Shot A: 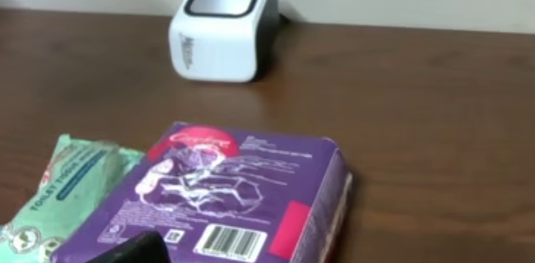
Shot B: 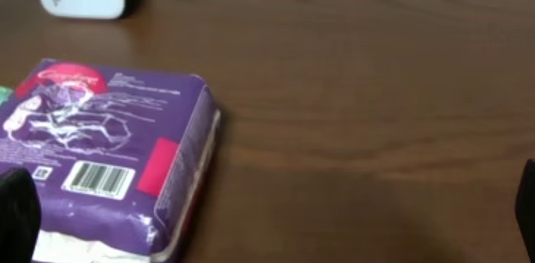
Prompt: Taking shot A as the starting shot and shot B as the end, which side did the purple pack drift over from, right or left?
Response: Right.

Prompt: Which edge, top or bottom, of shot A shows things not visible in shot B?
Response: Top.

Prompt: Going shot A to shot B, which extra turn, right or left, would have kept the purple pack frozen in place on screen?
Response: Left.

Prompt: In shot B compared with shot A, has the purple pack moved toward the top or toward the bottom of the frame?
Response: Toward the top.

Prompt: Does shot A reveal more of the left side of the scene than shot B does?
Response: Yes.

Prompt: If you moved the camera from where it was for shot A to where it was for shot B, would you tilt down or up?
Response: Down.

